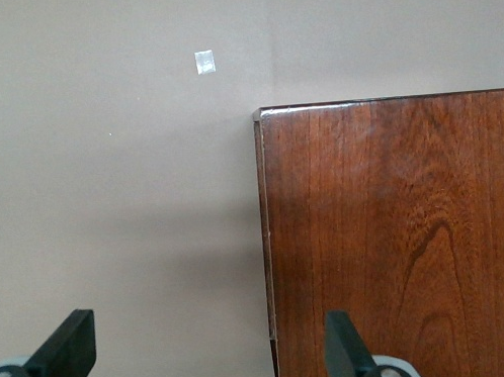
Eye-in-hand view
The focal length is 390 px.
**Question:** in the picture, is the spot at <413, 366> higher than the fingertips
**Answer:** No.

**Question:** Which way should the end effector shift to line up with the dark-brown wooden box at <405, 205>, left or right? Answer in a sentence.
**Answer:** With respect to the fingers, the dark-brown wooden box at <405, 205> is located on the right.

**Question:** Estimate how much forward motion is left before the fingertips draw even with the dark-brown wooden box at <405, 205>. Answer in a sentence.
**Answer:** The approach depth from the fingertips to the dark-brown wooden box at <405, 205> is about 18.7 centimeters.

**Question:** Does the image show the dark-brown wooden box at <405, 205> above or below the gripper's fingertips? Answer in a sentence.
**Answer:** In the image, the dark-brown wooden box at <405, 205> is above the gripper's fingertips.

